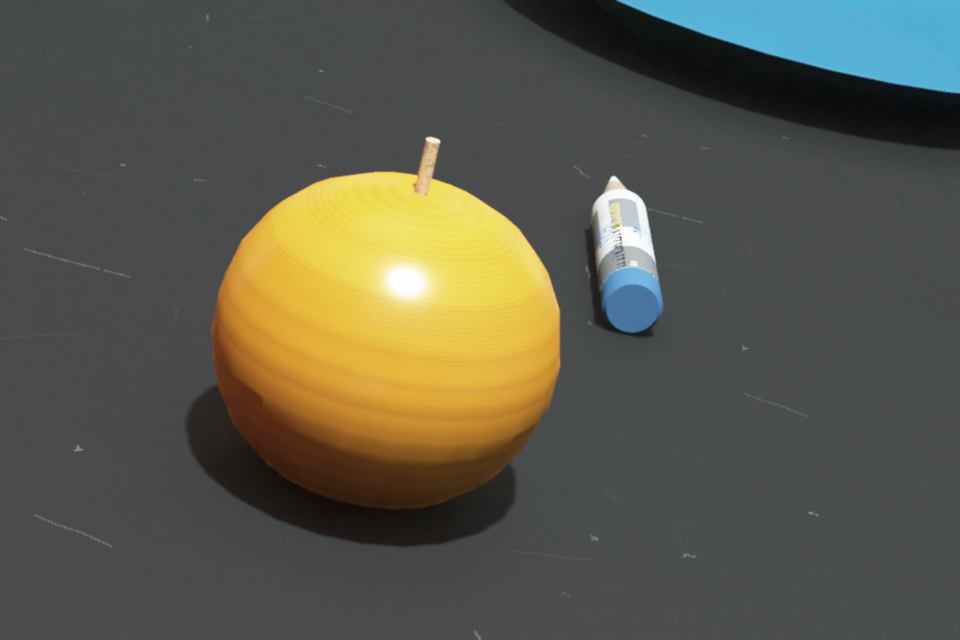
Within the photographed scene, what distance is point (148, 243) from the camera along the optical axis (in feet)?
1.580

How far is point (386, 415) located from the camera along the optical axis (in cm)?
36.4

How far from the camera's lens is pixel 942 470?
46.7cm

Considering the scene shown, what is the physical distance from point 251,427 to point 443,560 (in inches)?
1.65

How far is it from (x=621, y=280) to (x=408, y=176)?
0.110 meters

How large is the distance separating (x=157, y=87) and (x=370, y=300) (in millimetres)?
233

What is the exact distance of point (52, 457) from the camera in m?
0.386

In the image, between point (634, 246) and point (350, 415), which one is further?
point (634, 246)

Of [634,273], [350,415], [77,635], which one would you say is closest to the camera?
[77,635]

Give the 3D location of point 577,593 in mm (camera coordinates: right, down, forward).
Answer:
(17, 49, 384)

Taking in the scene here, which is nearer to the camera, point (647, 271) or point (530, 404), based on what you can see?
point (530, 404)

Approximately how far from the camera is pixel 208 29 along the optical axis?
633 mm

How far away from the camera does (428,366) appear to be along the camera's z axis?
363 millimetres

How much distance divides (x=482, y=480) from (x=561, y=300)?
0.127 meters

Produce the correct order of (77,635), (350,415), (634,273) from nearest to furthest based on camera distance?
(77,635) < (350,415) < (634,273)

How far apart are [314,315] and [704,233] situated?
0.738 feet

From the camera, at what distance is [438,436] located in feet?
1.206

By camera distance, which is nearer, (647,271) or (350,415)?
(350,415)

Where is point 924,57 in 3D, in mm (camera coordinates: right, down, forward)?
(161, -95, 779)

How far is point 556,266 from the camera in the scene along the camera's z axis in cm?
52.4

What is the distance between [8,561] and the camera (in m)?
0.352

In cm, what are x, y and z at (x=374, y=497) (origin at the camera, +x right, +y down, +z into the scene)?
(-1.9, 3.1, 37.7)

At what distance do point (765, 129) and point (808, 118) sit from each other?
28 mm
